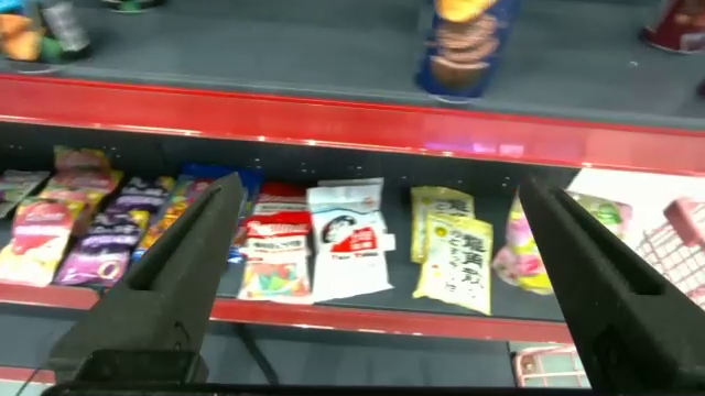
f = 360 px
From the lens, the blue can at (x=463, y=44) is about 0.27 metres away.
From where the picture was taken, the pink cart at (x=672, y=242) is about 0.56 metres away.
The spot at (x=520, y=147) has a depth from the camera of 0.32 metres.
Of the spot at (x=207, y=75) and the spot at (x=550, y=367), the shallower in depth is the spot at (x=207, y=75).
